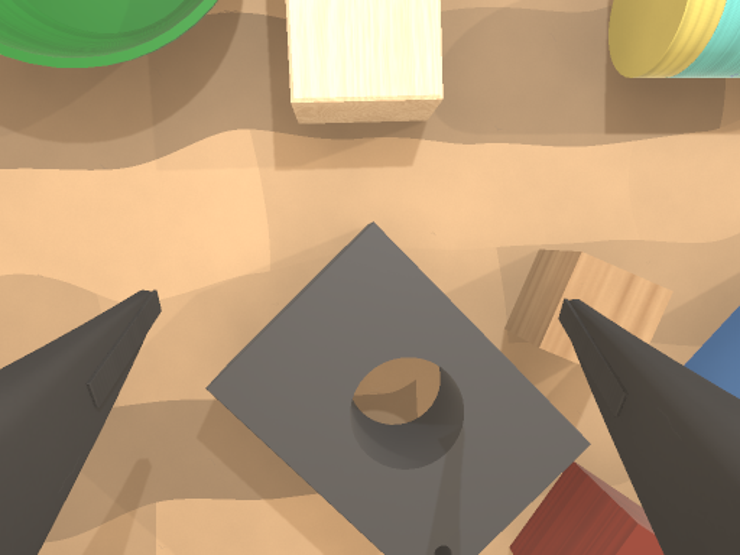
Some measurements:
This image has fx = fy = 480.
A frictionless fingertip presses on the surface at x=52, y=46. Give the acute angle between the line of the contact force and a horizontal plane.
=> 34 deg
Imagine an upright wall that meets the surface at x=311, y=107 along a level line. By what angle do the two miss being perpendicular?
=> 89 deg
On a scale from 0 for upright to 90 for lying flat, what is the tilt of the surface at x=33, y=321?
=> 90 deg
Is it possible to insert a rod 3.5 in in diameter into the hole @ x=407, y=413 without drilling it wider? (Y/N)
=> N
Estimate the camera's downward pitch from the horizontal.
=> 84 deg
